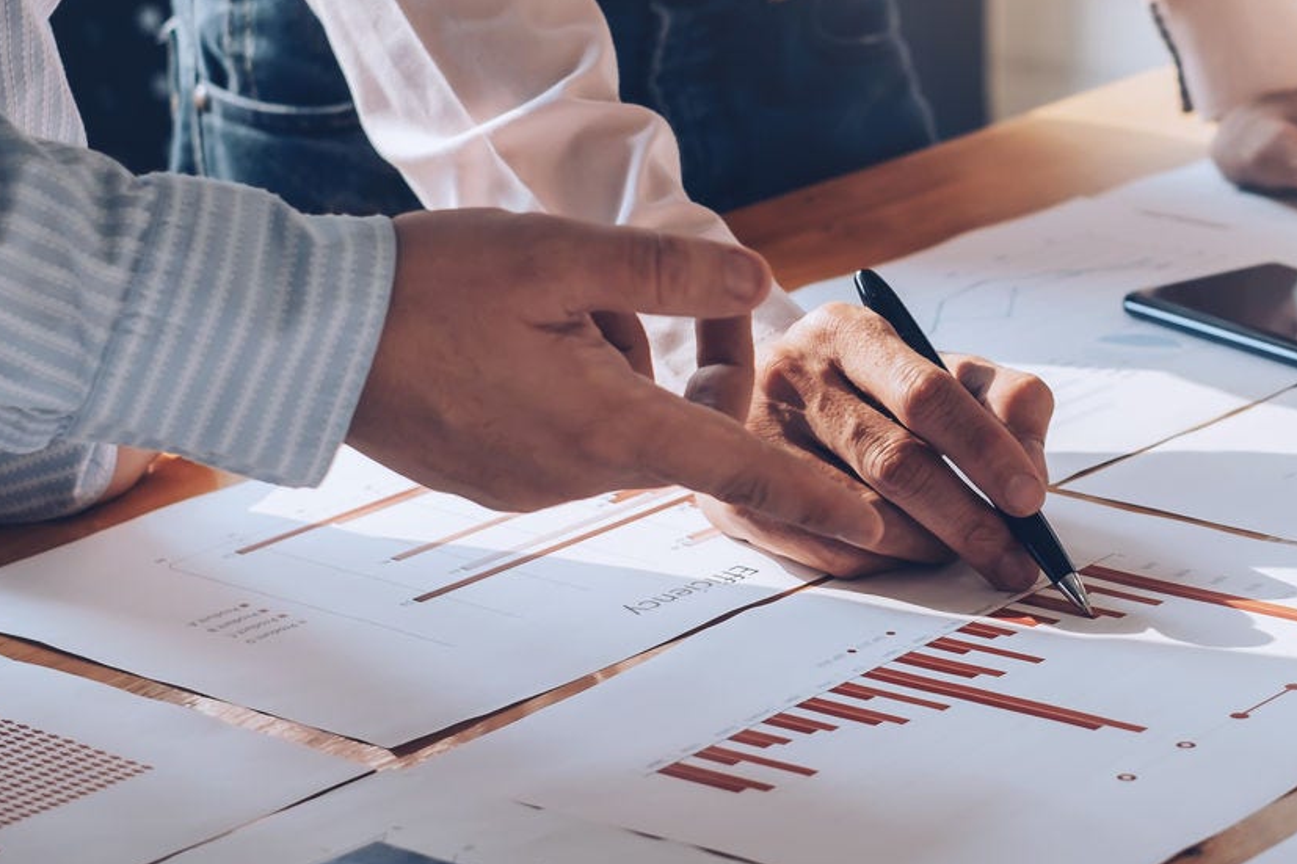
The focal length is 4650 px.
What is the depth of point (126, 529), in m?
1.423
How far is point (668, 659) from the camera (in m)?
1.320
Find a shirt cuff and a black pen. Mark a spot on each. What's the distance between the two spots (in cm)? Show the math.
Shirt cuff: at (242, 331), depth ≈ 125.1 cm
Black pen: at (1017, 524), depth ≈ 136.8 cm
Gap in the image plane ≈ 21.5 cm
Depth gap = 136.8 - 125.1 = 11.7 cm
Distance = √(gap in the image plane² + depth gap²) = √(21.5² + 11.7²) = 24.5 cm
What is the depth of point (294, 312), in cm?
125.4
